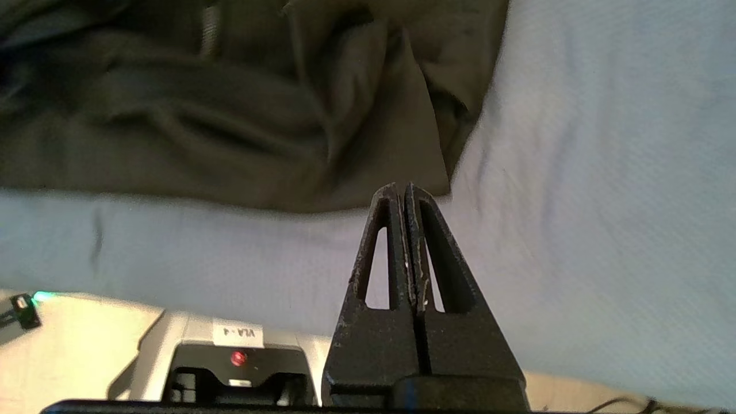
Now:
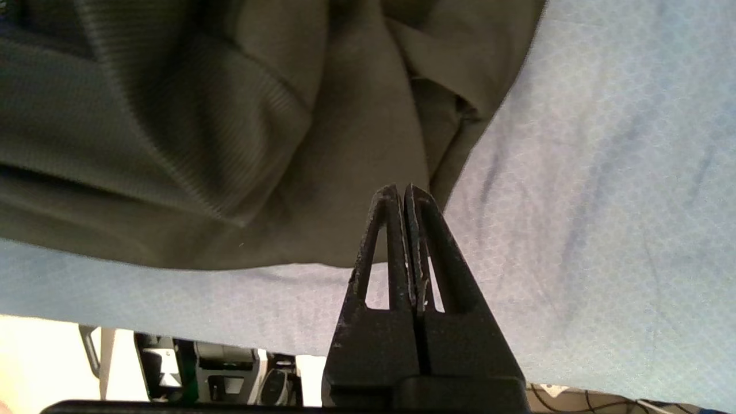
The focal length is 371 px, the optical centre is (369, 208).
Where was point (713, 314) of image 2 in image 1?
[671, 274]
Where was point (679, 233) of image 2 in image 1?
[622, 203]
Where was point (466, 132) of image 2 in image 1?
[461, 130]
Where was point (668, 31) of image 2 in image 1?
[576, 75]
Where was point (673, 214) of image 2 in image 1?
[613, 189]
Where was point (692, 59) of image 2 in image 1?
[595, 90]
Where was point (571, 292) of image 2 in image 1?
[554, 255]
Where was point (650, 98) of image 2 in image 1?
[576, 113]
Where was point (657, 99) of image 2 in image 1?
[581, 113]
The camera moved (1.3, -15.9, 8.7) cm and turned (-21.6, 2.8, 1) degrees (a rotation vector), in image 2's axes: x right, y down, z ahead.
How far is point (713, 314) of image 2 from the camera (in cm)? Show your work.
In image 1: (671, 274)
Lens distortion: small
With the camera's turn undone = (671, 274) rotated by (21.6, -2.8, -1) degrees = (644, 128)
Disparity in y = 128 - 314 = -186 px
Pixels from centre = 128 - 208 = -80 px
Depth = (focal length · move down - pixels from centre · move ahead) / disparity = (371 · (-15.9) - (-80) · 8.7) / (-186) = (-5898.9 - (-696)) / (-186) = -5202.9 / (-186) = 28.0 cm
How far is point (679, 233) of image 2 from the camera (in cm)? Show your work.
In image 1: (622, 203)
Lens distortion: small
With the camera's turn undone = (622, 203) rotated by (21.6, -2.8, -1) degrees = (614, 53)
Disparity in y = 53 - 233 = -180 px
Pixels from centre = 53 - 208 = -155 px
Depth = (focal length · move down - pixels from centre · move ahead) / disparity = (371 · (-15.9) - (-155) · 8.7) / (-180) = (-5898.9 - (-1348.5)) / (-180) = -4550.4 / (-180) = 25.3 cm
